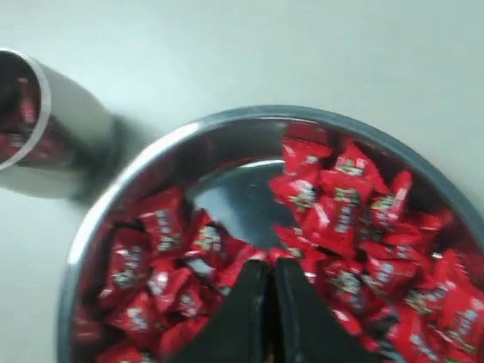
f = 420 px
> Suppose the image is rotated 180 degrees. Which of the red candy at (131, 249) or the small steel cup at (58, 136) would end up nearer the bottom edge?
the small steel cup
> In a left-right mirrored copy of the photo, which side of the small steel cup at (58, 136) is the red candy at (131, 249) on, left or right?
left
> In the camera image, which one lacks the other on its left side: the red candy at (131, 249) or the small steel cup at (58, 136)?
the small steel cup
